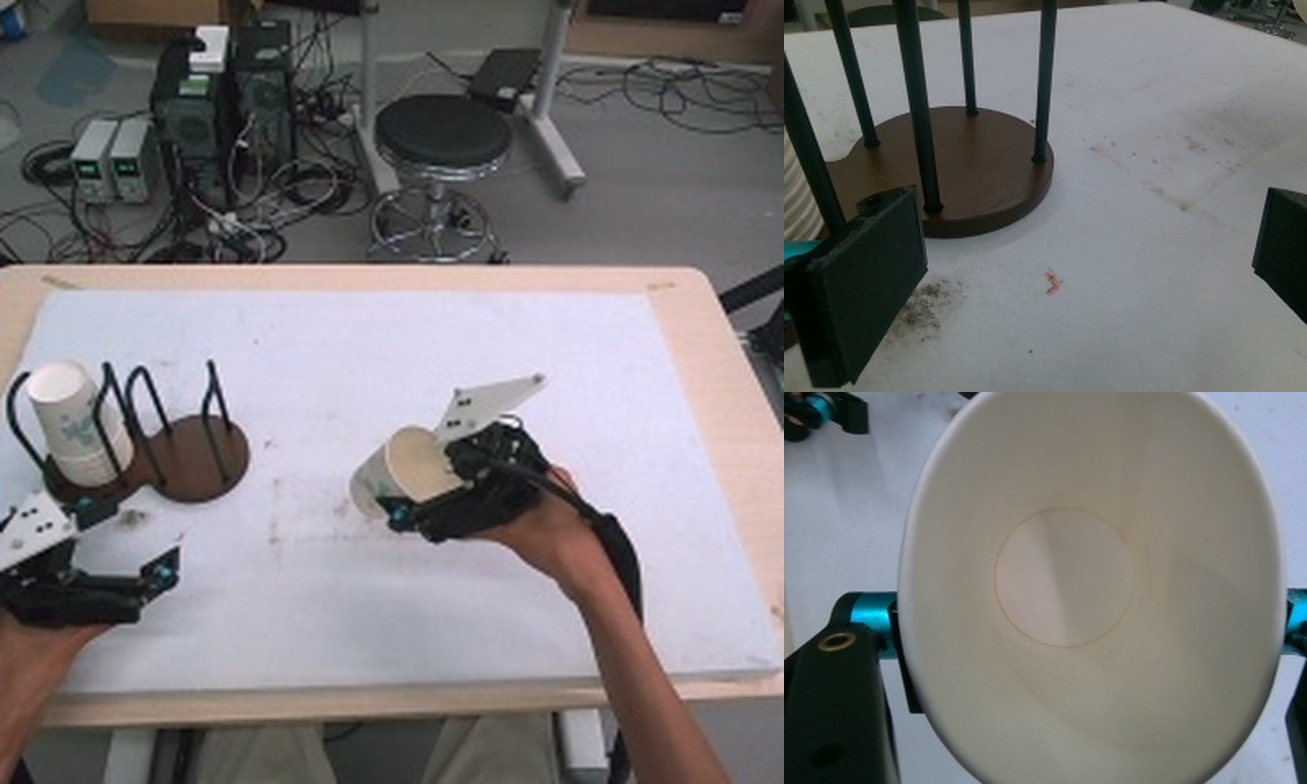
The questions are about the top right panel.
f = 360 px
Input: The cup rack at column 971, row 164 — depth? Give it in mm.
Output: It's about 189 millimetres away.
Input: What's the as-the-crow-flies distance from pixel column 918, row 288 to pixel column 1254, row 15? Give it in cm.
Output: Somewhere around 429.4 centimetres.
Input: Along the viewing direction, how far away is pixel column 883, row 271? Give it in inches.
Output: Approximately 2.9 inches.
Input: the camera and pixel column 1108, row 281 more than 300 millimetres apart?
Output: no
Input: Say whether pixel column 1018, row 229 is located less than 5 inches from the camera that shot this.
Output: no
